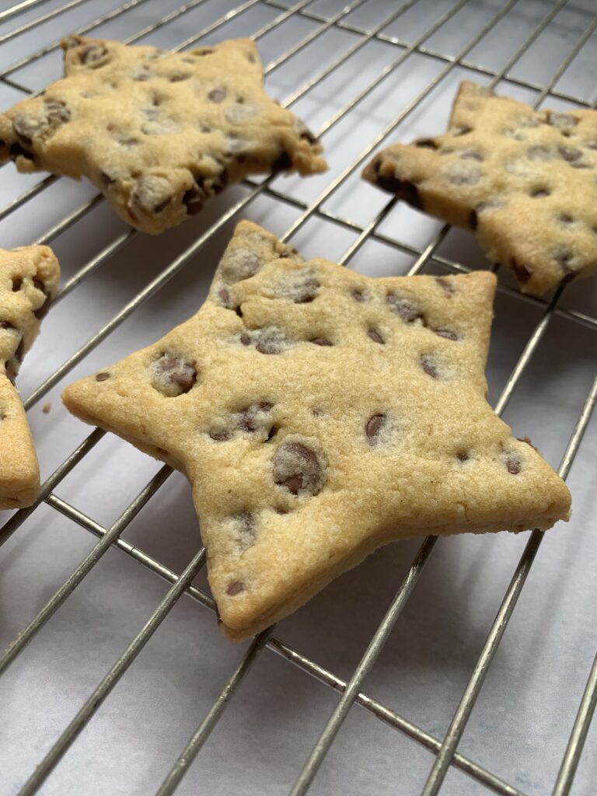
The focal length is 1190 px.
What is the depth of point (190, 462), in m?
0.188
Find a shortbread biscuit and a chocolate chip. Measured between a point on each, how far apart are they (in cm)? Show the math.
Shortbread biscuit: at (322, 420), depth ~ 19.2 cm
Chocolate chip: at (298, 469), depth ~ 18.7 cm
Offset across the image ~ 0.8 cm
Depth offset = 19.2 - 18.7 = 0.5 cm
Straight-line distance = sqrt(offset across the image**2 + depth offset**2) = sqrt(0.8**2 + 0.5**2) = 0.9 cm
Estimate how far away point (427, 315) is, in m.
0.214
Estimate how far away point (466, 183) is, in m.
0.238
